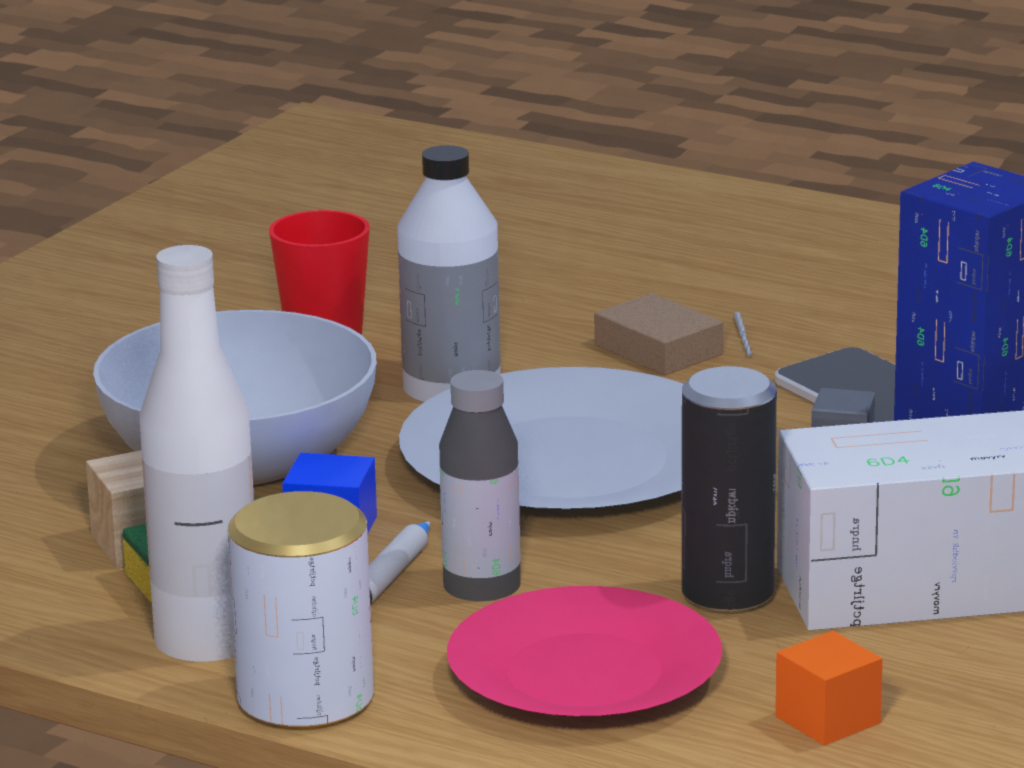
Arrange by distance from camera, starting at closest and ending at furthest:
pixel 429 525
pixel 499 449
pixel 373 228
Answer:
pixel 499 449
pixel 429 525
pixel 373 228

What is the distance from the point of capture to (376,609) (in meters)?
1.953

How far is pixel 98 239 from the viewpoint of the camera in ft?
8.206

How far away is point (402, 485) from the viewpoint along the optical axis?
2105 mm

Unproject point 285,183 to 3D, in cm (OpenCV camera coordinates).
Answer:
(-17.3, -15.3, 260.2)

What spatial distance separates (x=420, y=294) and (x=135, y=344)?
0.185 m

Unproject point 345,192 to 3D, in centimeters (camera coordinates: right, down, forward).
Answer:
(-12.6, -14.5, 258.2)

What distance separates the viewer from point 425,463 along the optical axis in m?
2.095

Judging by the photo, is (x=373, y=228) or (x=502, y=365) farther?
(x=373, y=228)

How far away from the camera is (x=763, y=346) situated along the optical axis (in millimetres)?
2295

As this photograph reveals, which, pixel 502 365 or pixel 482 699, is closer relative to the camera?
pixel 482 699

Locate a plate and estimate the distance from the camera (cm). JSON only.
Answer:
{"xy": [575, 435], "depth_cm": 215.8}

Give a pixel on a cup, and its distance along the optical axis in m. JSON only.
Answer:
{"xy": [322, 264], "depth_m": 2.218}

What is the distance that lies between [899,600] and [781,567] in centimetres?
8.6

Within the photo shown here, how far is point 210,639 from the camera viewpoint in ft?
6.215

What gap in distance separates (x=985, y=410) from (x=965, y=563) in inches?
5.19

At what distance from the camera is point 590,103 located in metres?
5.262

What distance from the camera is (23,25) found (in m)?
5.682

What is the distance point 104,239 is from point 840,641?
0.862 meters
